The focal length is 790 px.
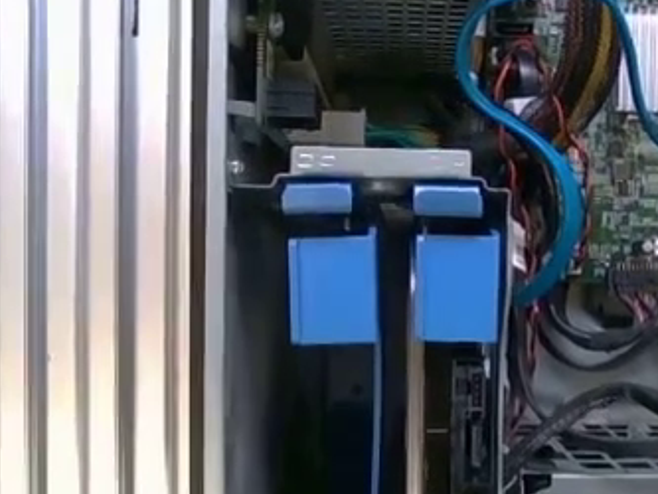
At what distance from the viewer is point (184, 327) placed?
340 mm

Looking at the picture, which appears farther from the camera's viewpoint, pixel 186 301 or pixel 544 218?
pixel 186 301

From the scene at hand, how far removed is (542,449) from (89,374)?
191mm

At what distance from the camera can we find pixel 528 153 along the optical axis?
0.258 meters

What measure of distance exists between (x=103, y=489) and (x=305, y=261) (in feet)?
0.647

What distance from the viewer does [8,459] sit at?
34.2 centimetres

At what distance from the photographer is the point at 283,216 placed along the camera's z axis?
0.639 feet

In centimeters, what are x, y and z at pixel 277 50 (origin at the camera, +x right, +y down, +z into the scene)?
(-1.4, -5.4, 22.5)

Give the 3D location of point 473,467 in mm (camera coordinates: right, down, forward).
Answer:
(37, 56, 194)

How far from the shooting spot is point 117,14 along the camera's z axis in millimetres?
351

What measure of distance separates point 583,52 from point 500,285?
0.370 ft

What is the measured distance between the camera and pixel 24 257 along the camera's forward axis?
346mm

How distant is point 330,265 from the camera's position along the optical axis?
0.193 meters

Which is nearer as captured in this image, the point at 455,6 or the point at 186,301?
the point at 455,6

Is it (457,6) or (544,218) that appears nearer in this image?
(457,6)

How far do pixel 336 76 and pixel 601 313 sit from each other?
5.85 inches

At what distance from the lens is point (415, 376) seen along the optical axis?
0.651 feet

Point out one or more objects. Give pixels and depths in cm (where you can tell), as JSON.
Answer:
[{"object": "blue cable", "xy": [570, 198]}, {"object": "disk", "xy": [465, 431], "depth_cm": 19.5}]
